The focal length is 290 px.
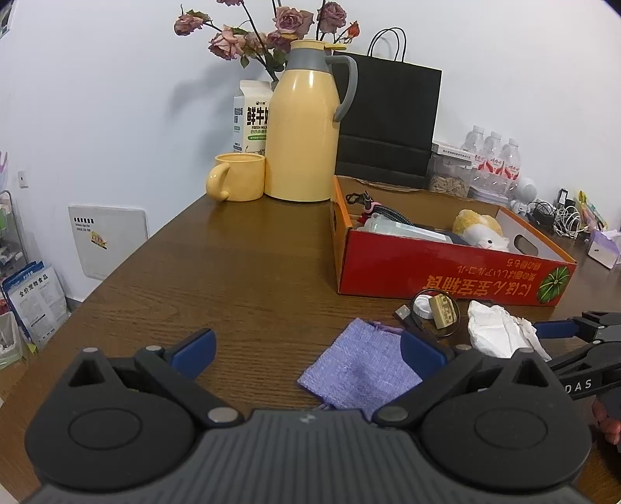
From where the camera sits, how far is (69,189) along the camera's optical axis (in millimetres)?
823

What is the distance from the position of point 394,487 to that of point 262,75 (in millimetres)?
808

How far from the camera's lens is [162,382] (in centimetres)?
7.0

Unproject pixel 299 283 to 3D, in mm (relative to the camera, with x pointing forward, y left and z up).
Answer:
(300, 10, -25)

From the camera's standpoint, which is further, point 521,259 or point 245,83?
point 245,83

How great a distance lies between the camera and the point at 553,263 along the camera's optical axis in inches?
10.15

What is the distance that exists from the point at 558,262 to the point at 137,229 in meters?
1.09

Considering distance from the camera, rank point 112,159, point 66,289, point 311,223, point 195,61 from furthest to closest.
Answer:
point 66,289, point 112,159, point 195,61, point 311,223

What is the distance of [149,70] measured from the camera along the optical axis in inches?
24.87

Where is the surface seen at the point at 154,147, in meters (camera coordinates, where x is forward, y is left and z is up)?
(0.747, 0.471, 0.342)

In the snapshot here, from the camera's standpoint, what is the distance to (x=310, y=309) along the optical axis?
0.27m

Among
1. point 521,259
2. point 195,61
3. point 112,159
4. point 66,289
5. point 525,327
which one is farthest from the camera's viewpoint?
point 66,289

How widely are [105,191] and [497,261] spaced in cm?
110.6

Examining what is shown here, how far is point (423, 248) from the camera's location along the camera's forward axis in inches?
9.96

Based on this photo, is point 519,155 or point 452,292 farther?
point 519,155

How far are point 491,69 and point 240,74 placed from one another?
2.284ft

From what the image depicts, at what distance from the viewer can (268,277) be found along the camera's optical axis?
1.001 feet

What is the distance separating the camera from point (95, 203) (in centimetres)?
84.6

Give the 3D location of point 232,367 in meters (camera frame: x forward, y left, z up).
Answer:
(0.195, 0.056, -0.079)

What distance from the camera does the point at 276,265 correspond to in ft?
1.07

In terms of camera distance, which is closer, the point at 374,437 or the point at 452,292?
the point at 374,437

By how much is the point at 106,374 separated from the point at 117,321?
18.7 centimetres

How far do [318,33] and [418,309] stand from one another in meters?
0.55
